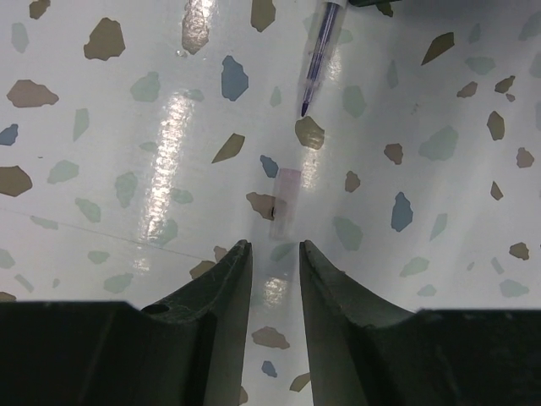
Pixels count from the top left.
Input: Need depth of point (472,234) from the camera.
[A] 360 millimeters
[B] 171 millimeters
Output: [B] 171 millimeters
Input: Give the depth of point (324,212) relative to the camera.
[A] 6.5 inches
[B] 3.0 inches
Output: [A] 6.5 inches
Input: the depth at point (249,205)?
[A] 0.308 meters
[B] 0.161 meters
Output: [B] 0.161 meters
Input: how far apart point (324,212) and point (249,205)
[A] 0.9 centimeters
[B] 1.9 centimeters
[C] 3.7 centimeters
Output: [C] 3.7 centimeters
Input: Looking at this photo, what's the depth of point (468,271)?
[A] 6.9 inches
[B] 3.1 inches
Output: [A] 6.9 inches
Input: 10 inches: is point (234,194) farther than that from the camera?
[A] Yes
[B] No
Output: [B] No
